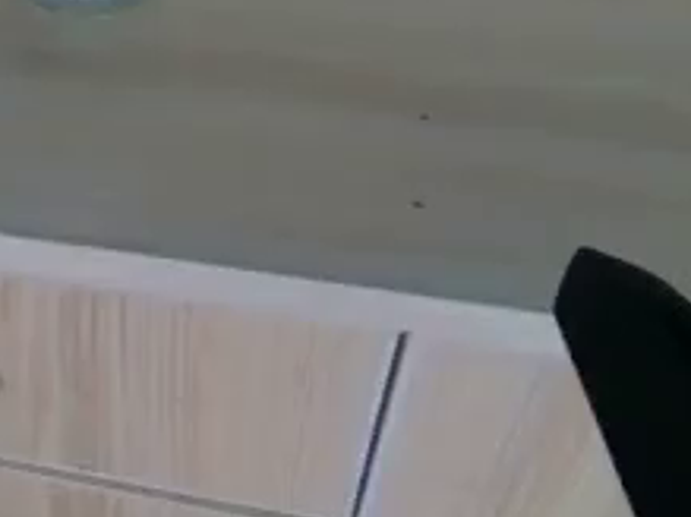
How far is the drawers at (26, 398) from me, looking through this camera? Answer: approx. 38 cm
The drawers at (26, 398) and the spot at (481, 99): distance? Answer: approx. 23 cm
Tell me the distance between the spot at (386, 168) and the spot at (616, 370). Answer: approx. 31 cm
